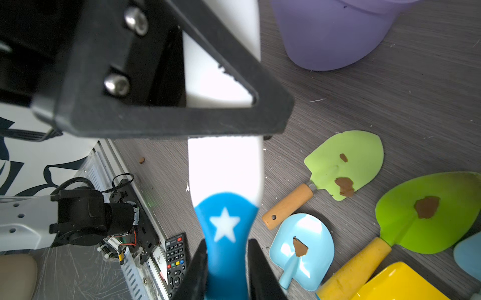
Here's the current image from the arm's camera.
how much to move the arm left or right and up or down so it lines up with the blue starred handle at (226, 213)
left: 0.3 cm, then up: 3.4 cm
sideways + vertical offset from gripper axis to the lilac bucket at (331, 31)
right: 12.3 cm, then up: 11.9 cm
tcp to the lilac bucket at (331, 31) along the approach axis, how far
18.9 cm
